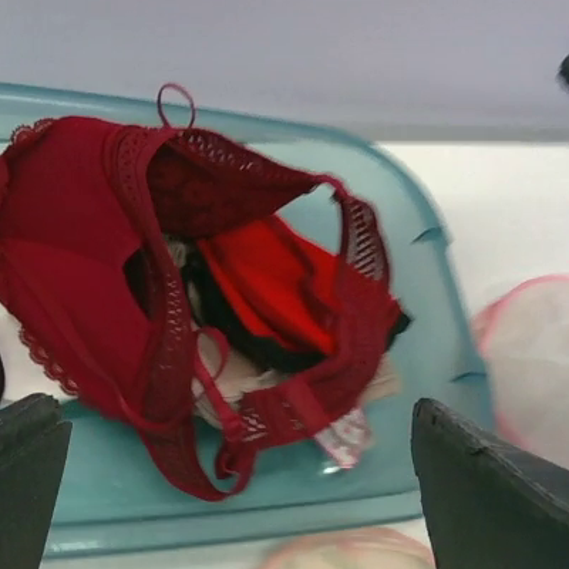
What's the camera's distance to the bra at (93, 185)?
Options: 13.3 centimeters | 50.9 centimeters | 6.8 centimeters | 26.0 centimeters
26.0 centimeters

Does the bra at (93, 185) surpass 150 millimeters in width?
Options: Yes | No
Yes

